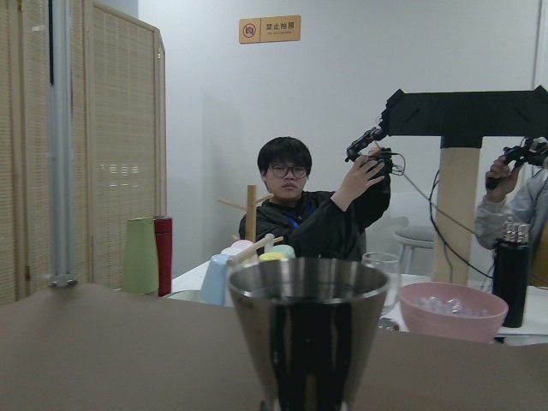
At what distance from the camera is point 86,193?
1.520 metres

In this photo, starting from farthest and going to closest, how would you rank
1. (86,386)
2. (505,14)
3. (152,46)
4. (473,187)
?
(505,14), (152,46), (473,187), (86,386)

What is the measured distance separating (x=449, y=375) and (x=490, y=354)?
0.305ft

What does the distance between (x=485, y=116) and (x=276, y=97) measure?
1630 millimetres

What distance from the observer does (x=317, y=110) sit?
2472mm

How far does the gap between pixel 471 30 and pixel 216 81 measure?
1.539 meters

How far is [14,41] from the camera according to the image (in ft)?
3.611

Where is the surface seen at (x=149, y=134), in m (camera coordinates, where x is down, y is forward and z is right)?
(-0.337, 1.838, -0.577)

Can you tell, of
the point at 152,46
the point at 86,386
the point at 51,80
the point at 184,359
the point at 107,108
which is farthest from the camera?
the point at 152,46

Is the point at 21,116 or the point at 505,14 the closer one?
the point at 21,116

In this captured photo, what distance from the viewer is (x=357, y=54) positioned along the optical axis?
2376 mm

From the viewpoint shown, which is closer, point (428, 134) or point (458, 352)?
point (458, 352)

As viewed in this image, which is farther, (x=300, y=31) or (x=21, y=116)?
(x=300, y=31)

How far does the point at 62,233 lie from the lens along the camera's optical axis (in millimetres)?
745

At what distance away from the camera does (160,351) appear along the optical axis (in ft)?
1.732

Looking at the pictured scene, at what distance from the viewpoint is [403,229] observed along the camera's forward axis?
7.301 ft

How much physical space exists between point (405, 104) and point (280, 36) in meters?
1.589

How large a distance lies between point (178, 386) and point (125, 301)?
295mm

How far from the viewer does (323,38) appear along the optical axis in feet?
7.913

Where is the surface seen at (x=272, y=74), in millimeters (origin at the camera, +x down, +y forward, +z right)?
(-843, 2510, -11)

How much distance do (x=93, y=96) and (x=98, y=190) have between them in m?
0.364

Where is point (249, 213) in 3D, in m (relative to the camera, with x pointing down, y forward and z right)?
(0.015, 1.006, -0.063)

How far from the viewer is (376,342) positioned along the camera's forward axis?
566 millimetres
